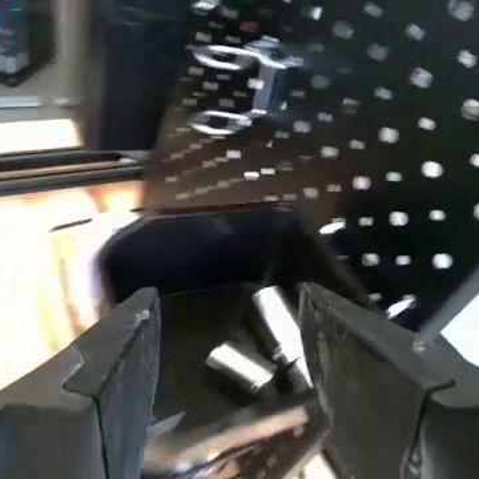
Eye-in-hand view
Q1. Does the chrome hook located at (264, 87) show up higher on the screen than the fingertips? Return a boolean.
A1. true

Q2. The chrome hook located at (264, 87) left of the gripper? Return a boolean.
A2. false

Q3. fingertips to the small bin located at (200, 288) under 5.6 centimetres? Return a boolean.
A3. false

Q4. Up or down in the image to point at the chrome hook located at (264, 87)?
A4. up

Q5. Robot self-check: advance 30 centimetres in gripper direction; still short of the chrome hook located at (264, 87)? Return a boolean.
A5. false

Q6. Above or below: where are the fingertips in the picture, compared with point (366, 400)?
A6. above

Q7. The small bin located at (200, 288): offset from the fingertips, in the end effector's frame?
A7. 0.3 centimetres to the left; 4.6 centimetres down; 10.1 centimetres forward

